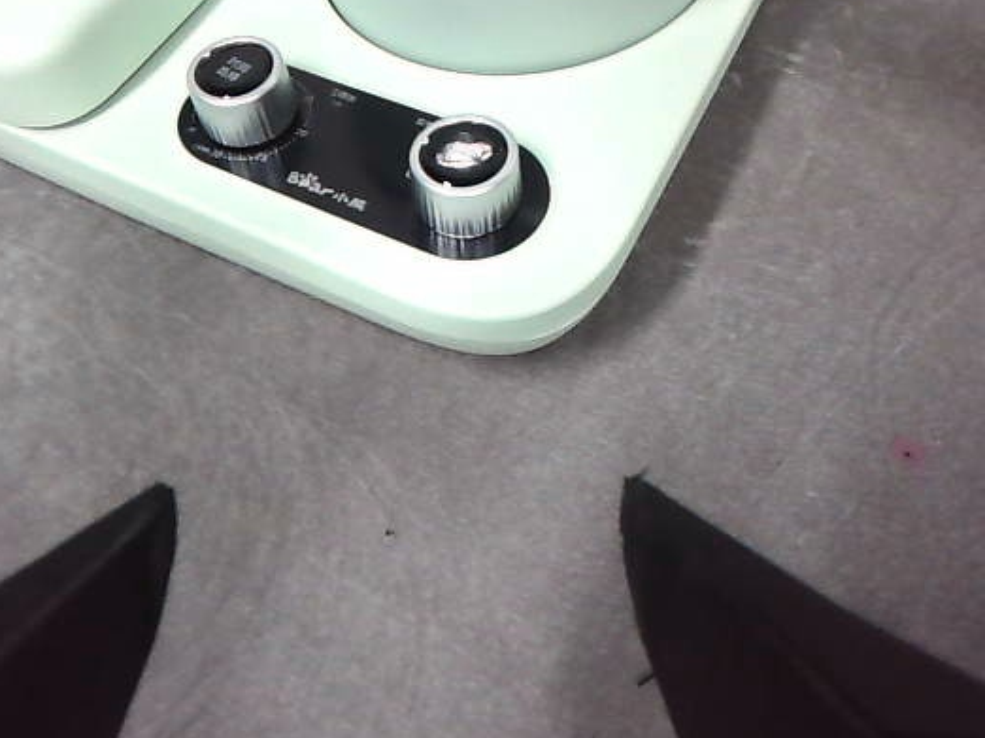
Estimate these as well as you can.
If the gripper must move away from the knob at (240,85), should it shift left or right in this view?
right
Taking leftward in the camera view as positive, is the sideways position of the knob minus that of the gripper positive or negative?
positive
